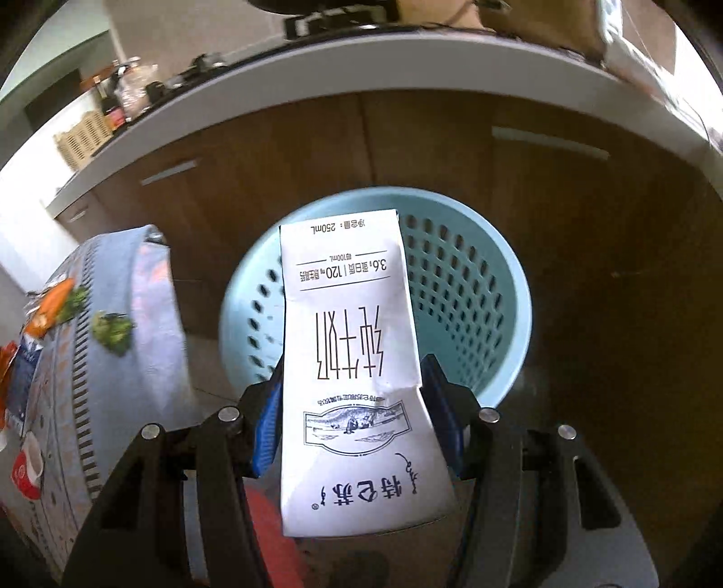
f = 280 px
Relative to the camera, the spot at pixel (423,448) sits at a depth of 7.8 cm.
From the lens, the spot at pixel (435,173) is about 27.9 cm away.
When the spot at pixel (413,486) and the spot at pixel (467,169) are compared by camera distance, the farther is the spot at pixel (467,169).
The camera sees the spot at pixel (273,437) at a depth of 8.0 cm.
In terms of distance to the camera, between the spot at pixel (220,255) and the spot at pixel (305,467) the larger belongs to the spot at pixel (220,255).
